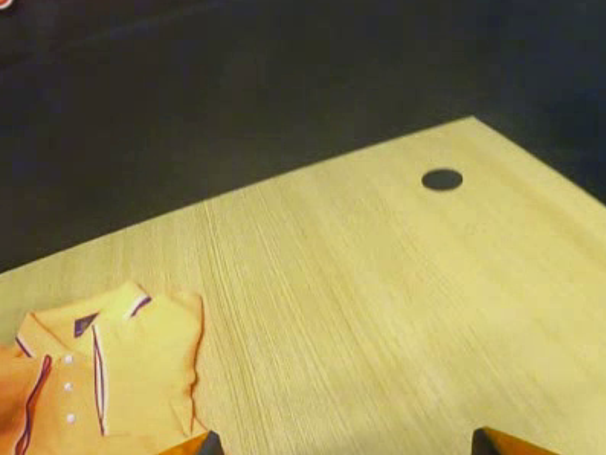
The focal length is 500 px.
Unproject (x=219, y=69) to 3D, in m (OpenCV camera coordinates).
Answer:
(-0.098, -0.205, 0.530)

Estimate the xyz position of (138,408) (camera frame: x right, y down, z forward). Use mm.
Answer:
(-141, 172, 372)

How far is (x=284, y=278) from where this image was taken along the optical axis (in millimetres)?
493

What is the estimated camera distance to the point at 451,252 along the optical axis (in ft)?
1.525

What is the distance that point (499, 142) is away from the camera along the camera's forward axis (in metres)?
0.618

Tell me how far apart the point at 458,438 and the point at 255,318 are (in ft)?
0.741

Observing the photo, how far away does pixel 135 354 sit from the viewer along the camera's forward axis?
427 millimetres

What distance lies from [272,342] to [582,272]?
0.951ft

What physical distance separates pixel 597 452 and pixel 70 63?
0.632m

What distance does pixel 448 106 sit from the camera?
25.33 inches

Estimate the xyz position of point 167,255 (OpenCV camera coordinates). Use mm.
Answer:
(-164, 38, 576)

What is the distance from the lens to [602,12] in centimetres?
49.7

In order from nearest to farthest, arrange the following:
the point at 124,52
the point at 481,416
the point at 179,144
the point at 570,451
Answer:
the point at 570,451 → the point at 481,416 → the point at 124,52 → the point at 179,144

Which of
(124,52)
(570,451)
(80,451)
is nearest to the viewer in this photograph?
(570,451)

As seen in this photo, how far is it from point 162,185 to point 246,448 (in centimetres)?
41.0

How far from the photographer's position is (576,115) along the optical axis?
62.1 cm

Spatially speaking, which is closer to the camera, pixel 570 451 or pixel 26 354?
pixel 570 451

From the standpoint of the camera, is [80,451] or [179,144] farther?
[179,144]

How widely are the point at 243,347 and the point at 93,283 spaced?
0.252 m

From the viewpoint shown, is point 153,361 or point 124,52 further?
point 124,52

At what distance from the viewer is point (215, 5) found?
0.472 metres

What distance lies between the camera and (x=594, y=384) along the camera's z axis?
298 mm

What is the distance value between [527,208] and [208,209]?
0.399 m
